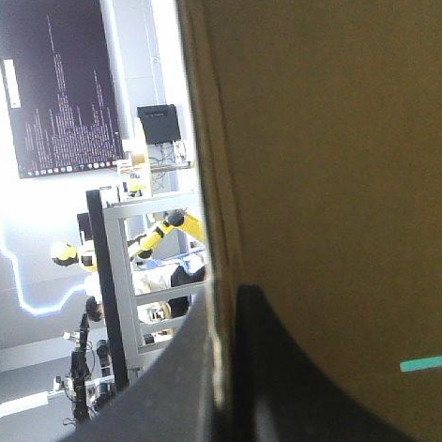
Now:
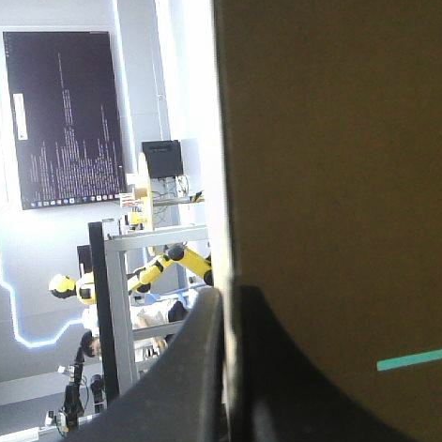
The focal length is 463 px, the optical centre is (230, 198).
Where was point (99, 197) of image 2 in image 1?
[96, 164]
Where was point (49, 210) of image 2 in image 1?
[46, 179]
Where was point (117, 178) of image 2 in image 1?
[114, 145]
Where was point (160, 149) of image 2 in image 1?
[156, 114]
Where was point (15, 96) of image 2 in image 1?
[5, 62]
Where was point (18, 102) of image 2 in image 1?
[9, 69]
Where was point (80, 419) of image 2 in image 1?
[87, 382]
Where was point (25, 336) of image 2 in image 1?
[30, 303]
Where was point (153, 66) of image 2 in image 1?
[146, 27]
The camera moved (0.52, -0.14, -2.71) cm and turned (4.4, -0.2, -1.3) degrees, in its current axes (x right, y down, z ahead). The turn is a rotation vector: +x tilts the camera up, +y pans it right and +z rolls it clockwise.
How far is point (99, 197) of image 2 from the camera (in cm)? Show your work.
Match in image 1: (96, 164)
Lens distortion: small
Without the rotation = (96, 164) rotated by (-4.4, 0.2, 1.3) degrees = (99, 197)
Shift in x = 99 - 99 = 0 px, too small to triangulate
Estimated depth ≈ 472.8 cm
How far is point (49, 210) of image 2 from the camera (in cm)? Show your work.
Match in image 1: (46, 179)
Lens distortion: small
Without the rotation = (46, 179) rotated by (-4.4, 0.2, 1.3) degrees = (48, 210)
Shift in x = 48 - 49 = -1 px, too small to triangulate
Estimated depth ≈ 465.4 cm
